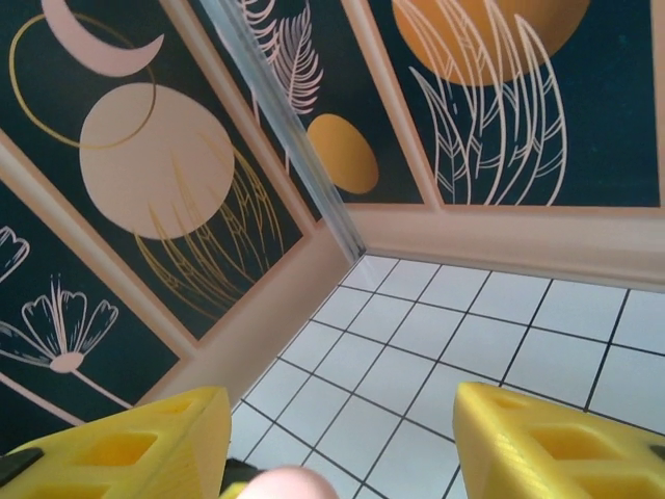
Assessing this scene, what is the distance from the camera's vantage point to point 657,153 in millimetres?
464

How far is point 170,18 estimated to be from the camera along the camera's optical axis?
674mm

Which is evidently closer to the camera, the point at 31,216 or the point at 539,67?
the point at 539,67

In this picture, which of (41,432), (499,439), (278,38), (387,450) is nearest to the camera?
(499,439)

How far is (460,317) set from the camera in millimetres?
660

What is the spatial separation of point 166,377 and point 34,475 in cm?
73.6

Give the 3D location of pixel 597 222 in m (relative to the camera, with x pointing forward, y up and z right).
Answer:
(0.567, 0.043, 0.370)

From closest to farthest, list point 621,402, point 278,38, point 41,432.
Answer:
point 621,402, point 41,432, point 278,38

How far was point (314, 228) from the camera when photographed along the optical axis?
918 millimetres

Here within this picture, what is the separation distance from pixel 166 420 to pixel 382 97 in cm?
65.2

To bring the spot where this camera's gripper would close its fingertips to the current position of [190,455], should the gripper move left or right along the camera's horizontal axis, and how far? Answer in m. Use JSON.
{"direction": "left", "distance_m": 0.026}

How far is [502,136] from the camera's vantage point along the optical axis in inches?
22.41

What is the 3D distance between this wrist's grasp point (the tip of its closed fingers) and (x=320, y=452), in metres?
0.555

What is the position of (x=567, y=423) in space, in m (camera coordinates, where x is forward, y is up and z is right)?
(0.070, -0.029, 0.041)

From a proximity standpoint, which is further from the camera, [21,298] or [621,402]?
[21,298]

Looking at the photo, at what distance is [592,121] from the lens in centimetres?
48.3

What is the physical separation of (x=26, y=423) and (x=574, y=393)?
746 mm

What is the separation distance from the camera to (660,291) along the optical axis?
0.539m

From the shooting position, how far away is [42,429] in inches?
23.76

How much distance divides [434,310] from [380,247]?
0.264 meters

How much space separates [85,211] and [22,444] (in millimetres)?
349

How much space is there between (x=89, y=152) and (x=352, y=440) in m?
0.576

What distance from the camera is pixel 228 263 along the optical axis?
786mm

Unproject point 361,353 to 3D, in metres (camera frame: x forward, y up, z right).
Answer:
(0.700, -0.171, 0.049)

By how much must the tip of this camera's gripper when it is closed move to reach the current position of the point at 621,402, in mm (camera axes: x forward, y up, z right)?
(365, -133, 324)

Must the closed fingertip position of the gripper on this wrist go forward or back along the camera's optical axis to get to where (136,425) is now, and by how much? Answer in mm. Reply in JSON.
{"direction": "back", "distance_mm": 22}

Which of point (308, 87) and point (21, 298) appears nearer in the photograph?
point (21, 298)
